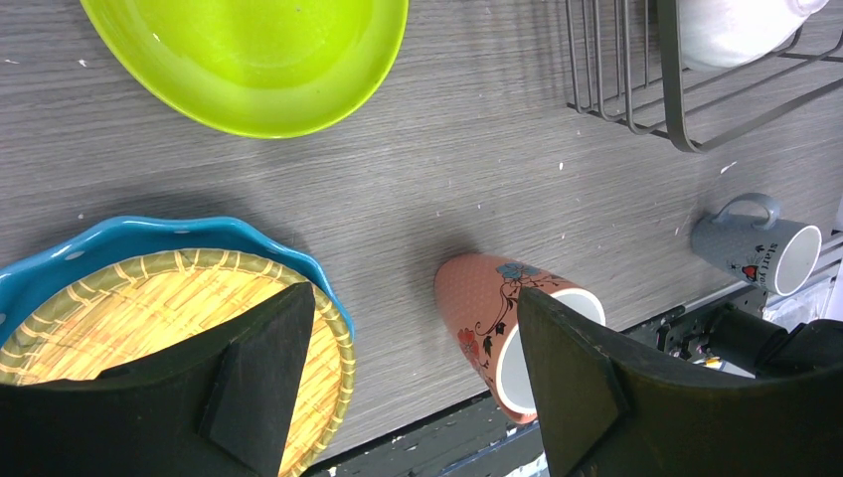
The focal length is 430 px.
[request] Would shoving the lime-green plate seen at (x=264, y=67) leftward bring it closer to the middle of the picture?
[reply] No.
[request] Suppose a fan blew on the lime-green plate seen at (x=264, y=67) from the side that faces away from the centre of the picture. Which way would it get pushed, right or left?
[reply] Right.
